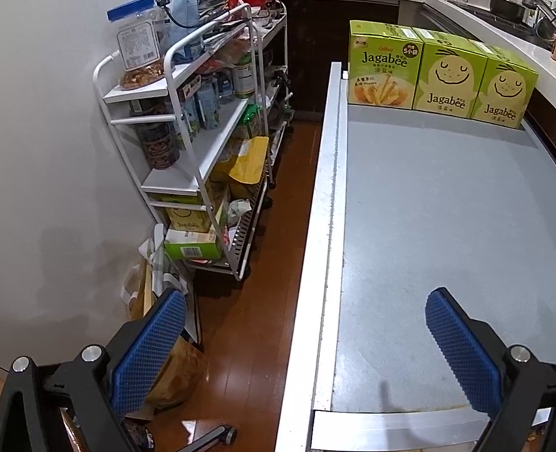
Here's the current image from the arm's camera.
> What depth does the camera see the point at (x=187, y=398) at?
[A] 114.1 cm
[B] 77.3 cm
B
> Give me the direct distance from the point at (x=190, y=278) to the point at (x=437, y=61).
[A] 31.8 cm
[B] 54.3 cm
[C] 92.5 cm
C
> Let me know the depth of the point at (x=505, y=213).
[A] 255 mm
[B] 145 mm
A
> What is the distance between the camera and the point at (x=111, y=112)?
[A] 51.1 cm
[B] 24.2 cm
A
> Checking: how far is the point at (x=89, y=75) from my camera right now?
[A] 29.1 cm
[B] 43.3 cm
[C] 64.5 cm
B
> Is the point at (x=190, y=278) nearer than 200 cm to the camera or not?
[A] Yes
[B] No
A
